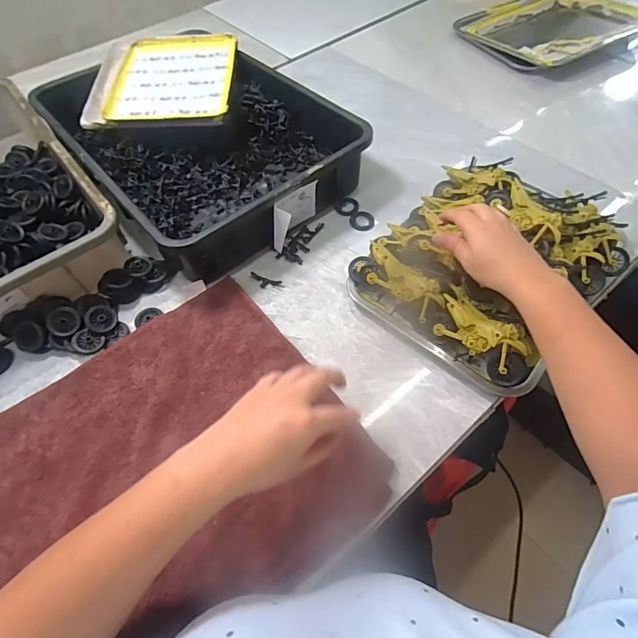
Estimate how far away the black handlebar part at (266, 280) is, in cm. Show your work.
Opposite edges: (249, 274), (282, 285)
Actual span ≈ 4.9 cm
Span in the image = √((282 − 249)² + (285 − 274)²) = 35 px
Focal length ≈ 400 px
Depth = focal length × actual span ÷ span in the image = 400 × 4.9 ÷ 35 = 56.0 cm
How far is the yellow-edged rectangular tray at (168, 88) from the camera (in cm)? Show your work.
Opposite edges: (92, 86), (233, 77)
Actual span ≈ 24.9 cm
Span in the image = √((233 − 92)² + (86 − 77)²) = 141 px
Depth = focal length × actual span ÷ span in the image = 400 × 24.9 ÷ 141 = 70.6 cm
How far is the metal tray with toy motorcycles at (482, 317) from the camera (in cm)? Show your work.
Opposite edges: (606, 192), (459, 374)
Actual span ≈ 31.2 cm
Span in the image = √((606 − 459)² + (374 − 192)²) = 234 px
Depth = focal length × actual span ÷ span in the image = 400 × 31.2 ÷ 234 = 53.3 cm
